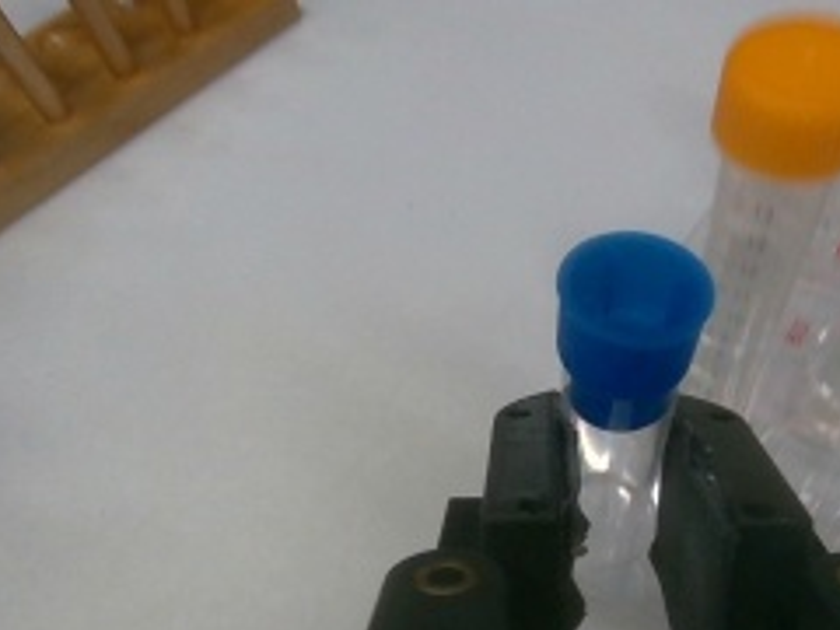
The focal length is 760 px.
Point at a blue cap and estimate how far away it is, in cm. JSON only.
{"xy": [635, 281], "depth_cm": 6.6}
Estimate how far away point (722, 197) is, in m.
0.111
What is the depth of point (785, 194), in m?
0.103
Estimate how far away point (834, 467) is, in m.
0.191
